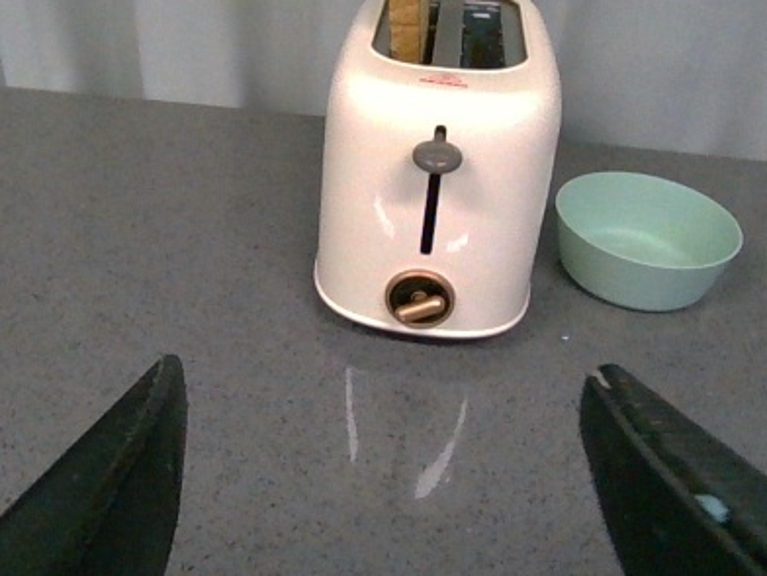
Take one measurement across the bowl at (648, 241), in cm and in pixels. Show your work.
Real span ≈ 11.5 cm
Opposite edges: (558, 241), (742, 241)
Span in the image = 742 - 558 = 184 px
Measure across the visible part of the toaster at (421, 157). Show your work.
Real span ≈ 12.0 cm
Opposite edges: (325, 148), (551, 171)
Span in the image = √((551 - 325)² + (171 - 148)²) = 227 px
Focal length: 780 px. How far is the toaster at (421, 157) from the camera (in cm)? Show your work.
Depth = focal length × real span / span in the image = 780 × 12.0 / 227 = 41.2 cm
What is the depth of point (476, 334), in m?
0.448
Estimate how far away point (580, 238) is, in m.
0.497
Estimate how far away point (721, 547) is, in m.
0.071
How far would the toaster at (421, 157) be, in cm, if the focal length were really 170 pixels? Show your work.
Depth = focal length × real span / span in the image = 170 × 12.0 / 227 = 9.0 cm
